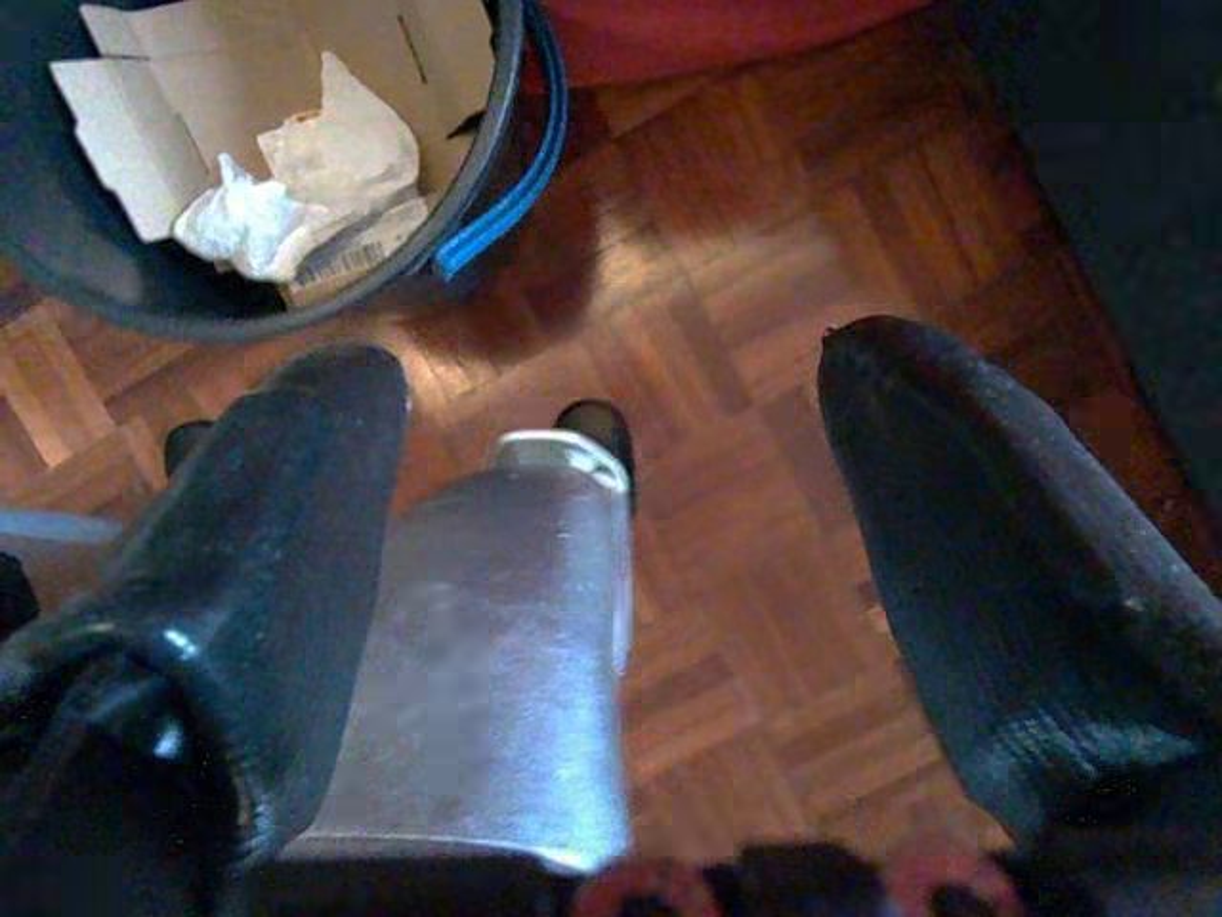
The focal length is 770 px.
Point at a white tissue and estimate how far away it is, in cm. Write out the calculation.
Location: (346, 163)
Opposite edges: (239, 271), (396, 114)
Span in pixels = √((396 − 239)² + (271 − 114)²) = 222 px
Real span ≈ 13.1 cm
Distance from the camera = focal length × real span / span in pixels = 770 × 13.1 / 222 = 45.4 cm
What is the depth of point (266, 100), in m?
0.475
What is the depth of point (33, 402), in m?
0.668
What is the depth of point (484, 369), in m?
0.638
